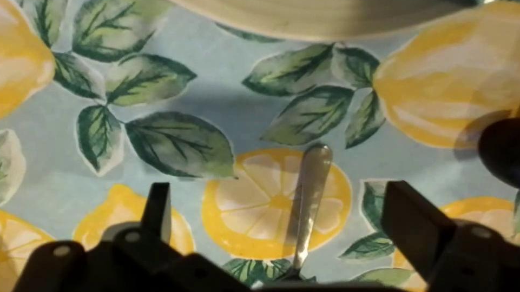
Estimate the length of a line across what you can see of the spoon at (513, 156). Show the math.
Actual size ≈ 3.0 cm
Edge pixels: (513, 118), (513, 186)
Apparent size = 186 − 118 = 68 px
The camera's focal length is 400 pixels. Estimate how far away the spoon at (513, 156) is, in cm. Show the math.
Distance from the camera = focal length × actual size ÷ apparent size = 400 × 3.0 ÷ 68 = 17.6 cm
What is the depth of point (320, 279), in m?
0.23
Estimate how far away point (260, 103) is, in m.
0.17
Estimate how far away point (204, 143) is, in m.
0.18
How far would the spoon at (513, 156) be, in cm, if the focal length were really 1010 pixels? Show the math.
Distance from the camera = focal length × actual size ÷ apparent size = 1010 × 3.0 ÷ 68 = 44.6 cm
